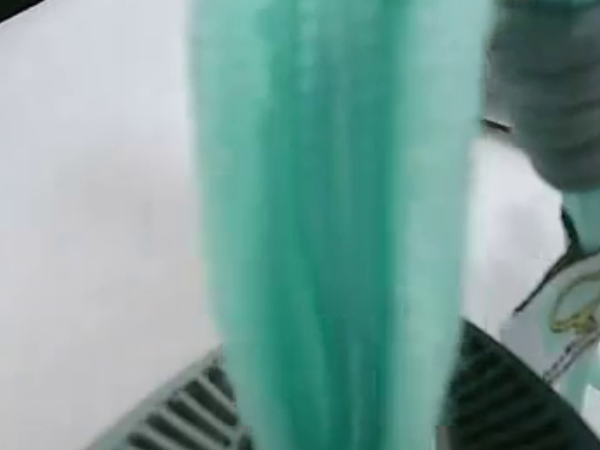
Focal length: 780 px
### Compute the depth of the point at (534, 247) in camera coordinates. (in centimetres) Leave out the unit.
27.4

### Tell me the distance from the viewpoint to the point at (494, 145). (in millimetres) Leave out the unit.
307

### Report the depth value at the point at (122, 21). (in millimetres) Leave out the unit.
394

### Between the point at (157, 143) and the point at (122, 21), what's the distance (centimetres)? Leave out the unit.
9.0

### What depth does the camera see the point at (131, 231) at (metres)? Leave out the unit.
0.312

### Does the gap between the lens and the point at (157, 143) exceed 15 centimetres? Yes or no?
Yes

